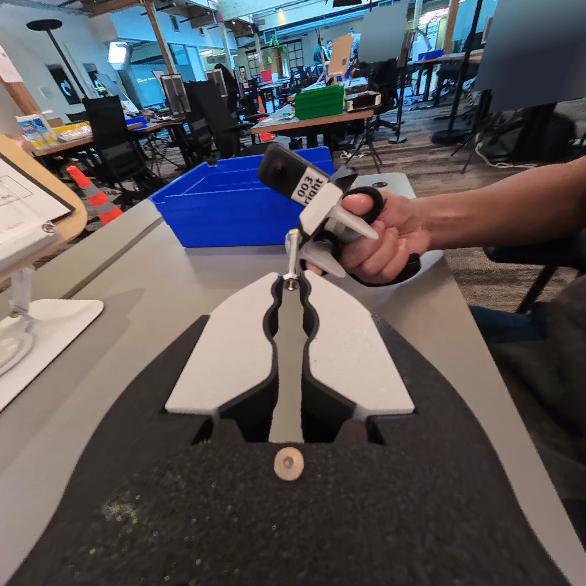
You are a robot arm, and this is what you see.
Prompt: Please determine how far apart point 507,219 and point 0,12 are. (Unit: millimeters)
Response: around 7883 mm

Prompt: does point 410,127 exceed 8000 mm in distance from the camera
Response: no

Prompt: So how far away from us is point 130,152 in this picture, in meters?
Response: around 2.619 m

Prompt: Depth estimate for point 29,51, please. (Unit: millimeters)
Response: around 4395 mm

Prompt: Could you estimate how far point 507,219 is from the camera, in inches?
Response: around 12.0 in

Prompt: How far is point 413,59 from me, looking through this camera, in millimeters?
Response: around 4648 mm

